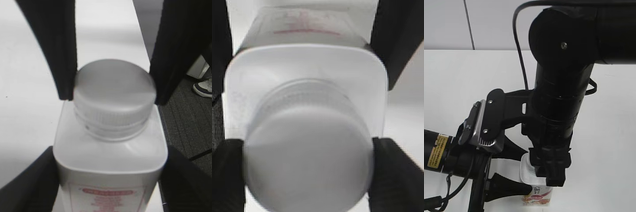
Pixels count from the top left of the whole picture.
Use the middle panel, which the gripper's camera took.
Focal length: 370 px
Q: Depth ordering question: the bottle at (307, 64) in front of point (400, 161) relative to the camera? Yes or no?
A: No
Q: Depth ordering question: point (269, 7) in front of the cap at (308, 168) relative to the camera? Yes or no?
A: No
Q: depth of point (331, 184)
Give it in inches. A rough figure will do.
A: About 4 inches from the camera.
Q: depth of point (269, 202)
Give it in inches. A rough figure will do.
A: I'd say 5 inches.
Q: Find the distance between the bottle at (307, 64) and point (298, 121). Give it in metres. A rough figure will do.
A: roughly 0.03 metres
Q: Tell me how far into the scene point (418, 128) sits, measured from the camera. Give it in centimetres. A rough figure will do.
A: Approximately 24 centimetres.
